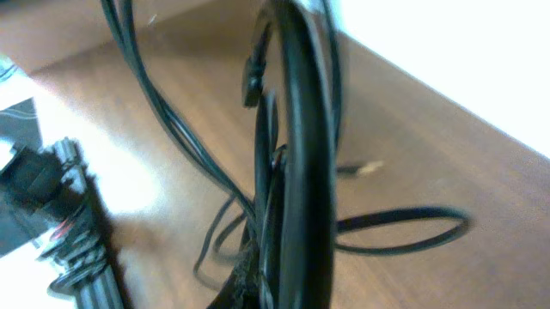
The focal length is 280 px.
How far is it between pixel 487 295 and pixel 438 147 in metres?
0.263

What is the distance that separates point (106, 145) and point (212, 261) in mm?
367

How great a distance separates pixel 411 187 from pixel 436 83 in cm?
28.7

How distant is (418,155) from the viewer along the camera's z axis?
536 millimetres

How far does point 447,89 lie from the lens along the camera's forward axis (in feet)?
2.023

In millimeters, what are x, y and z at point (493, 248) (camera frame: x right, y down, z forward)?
(343, 147, 429)

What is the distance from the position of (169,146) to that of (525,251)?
652 millimetres

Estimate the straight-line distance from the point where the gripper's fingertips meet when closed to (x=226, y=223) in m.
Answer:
0.409

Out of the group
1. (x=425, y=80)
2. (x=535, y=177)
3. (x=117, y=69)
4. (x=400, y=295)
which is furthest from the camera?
(x=117, y=69)

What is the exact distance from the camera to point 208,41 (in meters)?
0.813

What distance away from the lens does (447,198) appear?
1.577 ft

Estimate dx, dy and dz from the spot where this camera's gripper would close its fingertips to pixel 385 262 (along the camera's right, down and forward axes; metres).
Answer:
(0.175, 0.133, 0.334)

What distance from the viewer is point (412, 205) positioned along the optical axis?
47.9 centimetres

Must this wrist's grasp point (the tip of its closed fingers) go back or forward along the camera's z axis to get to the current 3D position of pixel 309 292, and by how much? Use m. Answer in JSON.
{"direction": "back", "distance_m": 0.042}

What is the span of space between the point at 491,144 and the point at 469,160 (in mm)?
64

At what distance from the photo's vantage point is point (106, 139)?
0.622m

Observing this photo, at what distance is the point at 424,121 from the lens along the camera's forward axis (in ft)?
1.910

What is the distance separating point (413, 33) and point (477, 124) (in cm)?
23.9

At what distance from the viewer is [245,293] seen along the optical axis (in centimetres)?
6.0

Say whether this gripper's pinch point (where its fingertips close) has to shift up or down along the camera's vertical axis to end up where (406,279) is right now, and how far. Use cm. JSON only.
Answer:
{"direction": "down", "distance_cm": 15.2}

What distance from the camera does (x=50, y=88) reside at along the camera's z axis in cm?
74.5

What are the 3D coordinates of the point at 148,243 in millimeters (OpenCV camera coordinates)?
(-213, 153, 476)

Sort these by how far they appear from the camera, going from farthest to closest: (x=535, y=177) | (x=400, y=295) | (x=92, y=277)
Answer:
(x=535, y=177)
(x=92, y=277)
(x=400, y=295)

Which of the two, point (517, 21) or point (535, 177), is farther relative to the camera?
point (535, 177)

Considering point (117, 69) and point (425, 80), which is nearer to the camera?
point (425, 80)

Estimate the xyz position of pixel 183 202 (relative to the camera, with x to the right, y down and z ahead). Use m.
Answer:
(-0.165, 0.091, 0.515)
